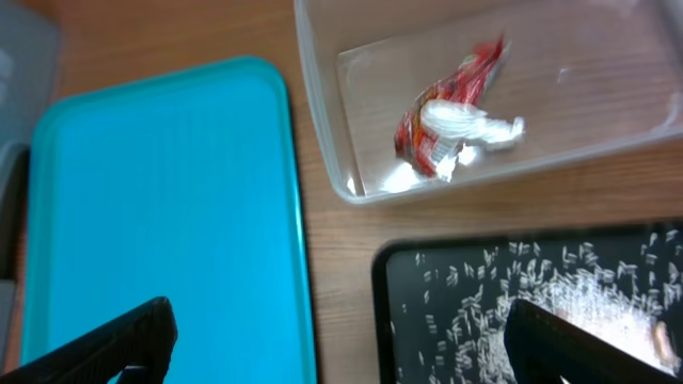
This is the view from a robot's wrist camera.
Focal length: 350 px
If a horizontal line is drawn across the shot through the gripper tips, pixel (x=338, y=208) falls above it.
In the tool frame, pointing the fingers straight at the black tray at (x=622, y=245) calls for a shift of 0.23 m right and 0.09 m down.
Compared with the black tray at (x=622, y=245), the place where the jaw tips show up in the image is lower.
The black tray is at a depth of 0.28 m.
